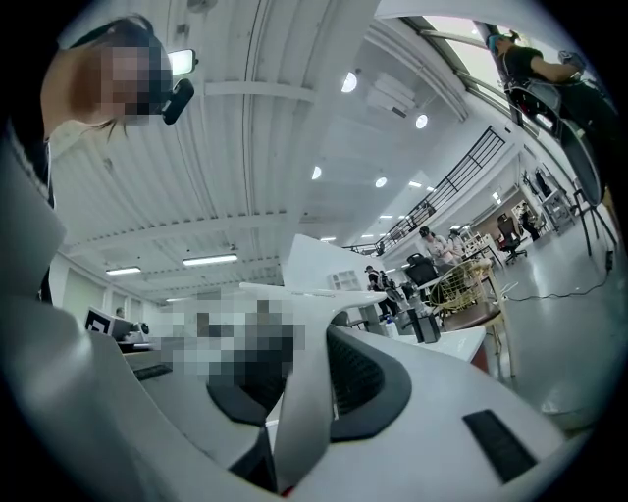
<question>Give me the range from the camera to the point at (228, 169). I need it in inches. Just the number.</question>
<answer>60</answer>
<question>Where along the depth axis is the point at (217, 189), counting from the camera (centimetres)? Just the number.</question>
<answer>173</answer>
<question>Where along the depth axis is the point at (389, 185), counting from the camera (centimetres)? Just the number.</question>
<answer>649</answer>
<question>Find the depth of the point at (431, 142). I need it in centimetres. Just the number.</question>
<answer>408</answer>
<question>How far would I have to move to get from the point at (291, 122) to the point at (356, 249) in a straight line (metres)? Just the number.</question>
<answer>6.72</answer>
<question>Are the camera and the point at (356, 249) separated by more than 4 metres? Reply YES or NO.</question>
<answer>YES</answer>
